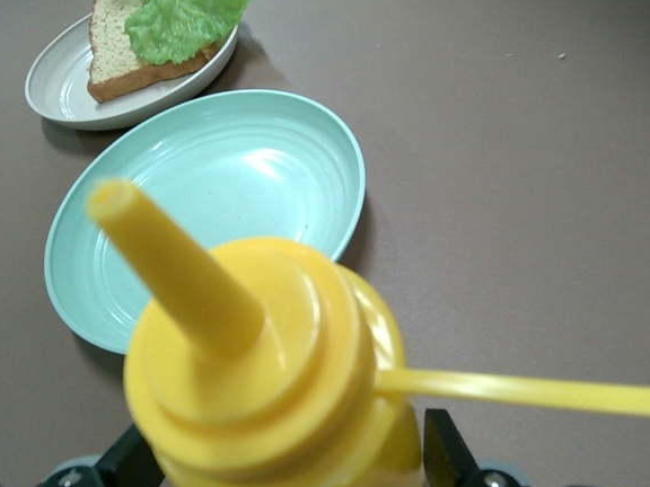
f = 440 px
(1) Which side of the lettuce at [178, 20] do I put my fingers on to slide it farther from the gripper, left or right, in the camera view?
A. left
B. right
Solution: B. right
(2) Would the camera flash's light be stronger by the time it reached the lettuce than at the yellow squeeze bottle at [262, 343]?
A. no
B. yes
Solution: A. no
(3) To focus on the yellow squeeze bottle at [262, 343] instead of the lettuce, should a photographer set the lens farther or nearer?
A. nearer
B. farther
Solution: A. nearer
